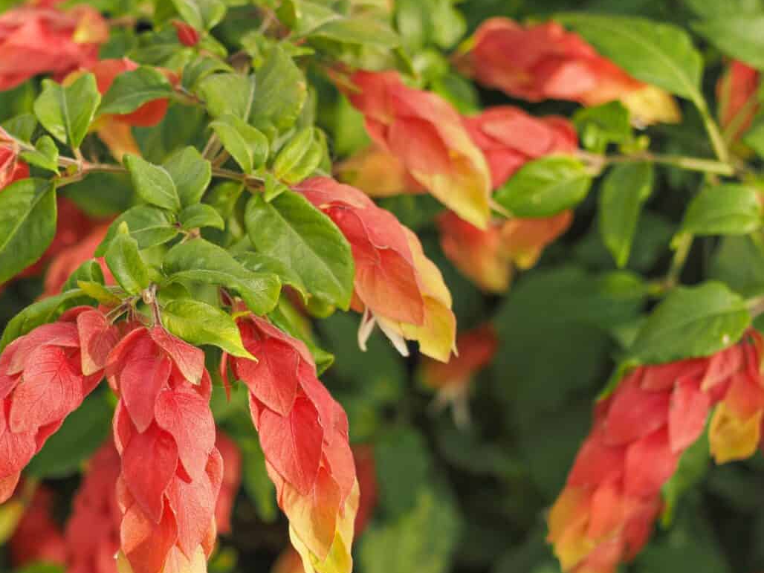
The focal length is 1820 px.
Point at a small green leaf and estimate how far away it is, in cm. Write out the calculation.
Location: (643, 49)
Endpoints: (565, 13), (699, 78)
Span in pixels = sqrt((699 - 565)**2 + (78 - 13)**2) = 149 px
Real span ~ 3.4 cm
Distance from the camera = focal length * real span / span in pixels = 1820 * 3.4 / 149 = 41.5 cm
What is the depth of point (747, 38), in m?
0.42
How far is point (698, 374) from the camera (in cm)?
39.3
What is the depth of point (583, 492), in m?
0.40
